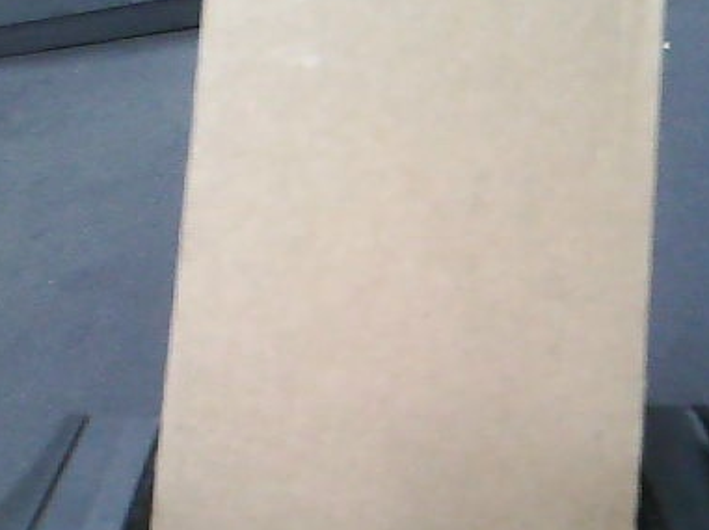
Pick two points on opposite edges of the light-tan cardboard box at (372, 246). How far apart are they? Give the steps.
True span ≈ 4.8 cm
Edge pixels: (183, 237), (648, 261)
Apparent span = √((648 − 183)² + (261 − 237)²) = 466 px
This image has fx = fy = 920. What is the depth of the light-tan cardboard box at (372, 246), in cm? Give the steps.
Depth = focal length × true span / apparent span = 920 × 4.8 / 466 = 9.5 cm
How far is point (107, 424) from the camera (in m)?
0.103
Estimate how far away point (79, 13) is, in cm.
108.0
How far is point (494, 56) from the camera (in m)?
0.096
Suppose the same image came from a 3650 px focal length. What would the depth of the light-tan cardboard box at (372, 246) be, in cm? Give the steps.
Depth = focal length × true span / apparent span = 3650 × 4.8 / 466 = 37.6 cm
